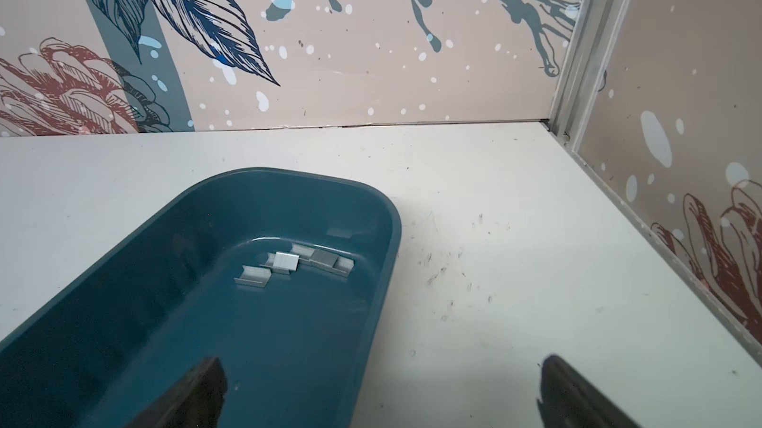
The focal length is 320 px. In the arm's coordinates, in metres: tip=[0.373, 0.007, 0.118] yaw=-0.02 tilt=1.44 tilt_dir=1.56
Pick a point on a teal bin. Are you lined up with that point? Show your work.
Teal bin: pixel (390, 225)
Spot straight below the gripper: below the image
Gap right in the image ≈ 0.008 m
Gap up in the image ≈ 0.110 m
Image right, in the arm's axes = (cos(yaw), sin(yaw)) = (cos(-0.02), sin(-0.02)) = (1.000, -0.020)
Image up, in the arm's axes = (-sin(yaw), cos(yaw)) = (0.020, 1.000)
Move = gap right · image right + gap up · image up = 0.008 · (1.000, -0.020) + 0.110 · (0.020, 1.000) = (0.010, 0.110) m
New position = tip + move = (0.373, 0.007) + (0.010, 0.110) = (0.383, 0.117) m
Distance to move = √(0.010² + 0.110²) = 0.110 m
Lined up (within 0.02 m)? 0.110 ≥ 0.02, so no
